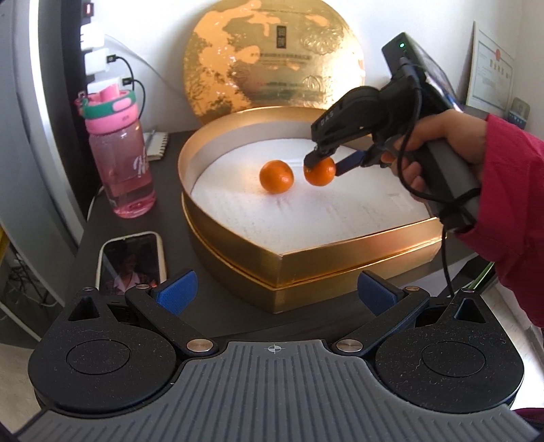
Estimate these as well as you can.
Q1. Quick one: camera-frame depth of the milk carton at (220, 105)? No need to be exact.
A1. Not in view

